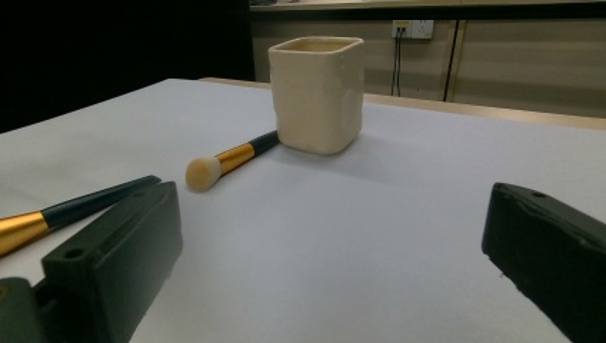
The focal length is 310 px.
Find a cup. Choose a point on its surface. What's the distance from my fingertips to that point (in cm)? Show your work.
Where the fingertips would meet: pixel (326, 189), depth ≈ 11.2 cm
Cup: pixel (316, 63), depth ≈ 28.0 cm
Ahead = object depth - fingertip depth = 28.0 - 11.2 = 16.8 cm
Right of the fingertips ≈ 0.4 cm
Down from the fingertips ≈ -10.3 cm
Distance = √(ahead² + right² + down²) = √(16.8² + 0.4² + (-10.3)²) = 19.7 cm
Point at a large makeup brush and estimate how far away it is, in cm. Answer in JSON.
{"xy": [207, 167], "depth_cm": 29.0}
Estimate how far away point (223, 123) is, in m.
0.44
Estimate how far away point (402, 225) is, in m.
0.23
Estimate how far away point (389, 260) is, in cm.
20.6
